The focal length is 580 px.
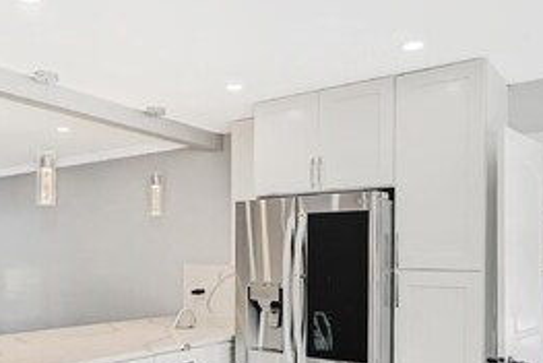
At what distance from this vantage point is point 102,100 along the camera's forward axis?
366 centimetres

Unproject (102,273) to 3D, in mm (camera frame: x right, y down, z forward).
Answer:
(-1676, 905, 5435)

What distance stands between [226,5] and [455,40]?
114cm

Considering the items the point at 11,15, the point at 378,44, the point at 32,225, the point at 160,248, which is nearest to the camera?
the point at 11,15

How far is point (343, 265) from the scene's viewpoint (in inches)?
127

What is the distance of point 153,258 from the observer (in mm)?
5031

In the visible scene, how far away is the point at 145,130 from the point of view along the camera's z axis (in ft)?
13.0

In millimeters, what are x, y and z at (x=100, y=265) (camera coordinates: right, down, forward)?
(-1705, 828, 5468)

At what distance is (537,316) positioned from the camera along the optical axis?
3.32 meters

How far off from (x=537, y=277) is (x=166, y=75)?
2340 millimetres

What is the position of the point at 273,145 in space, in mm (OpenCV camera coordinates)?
(-11, -212, 3759)

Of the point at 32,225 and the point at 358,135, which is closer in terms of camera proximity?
the point at 358,135

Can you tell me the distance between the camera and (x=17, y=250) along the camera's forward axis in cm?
632

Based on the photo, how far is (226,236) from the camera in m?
4.57

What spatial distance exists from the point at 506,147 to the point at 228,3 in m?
1.54

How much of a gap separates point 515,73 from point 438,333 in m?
1.47

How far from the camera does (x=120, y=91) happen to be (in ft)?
11.7

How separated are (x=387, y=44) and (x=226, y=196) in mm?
2057

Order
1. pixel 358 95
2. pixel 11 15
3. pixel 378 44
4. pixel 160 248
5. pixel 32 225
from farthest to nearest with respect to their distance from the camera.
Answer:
pixel 32 225, pixel 160 248, pixel 358 95, pixel 378 44, pixel 11 15

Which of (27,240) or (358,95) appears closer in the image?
(358,95)

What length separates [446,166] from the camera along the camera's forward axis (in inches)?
126

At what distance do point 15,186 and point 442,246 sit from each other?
514 cm
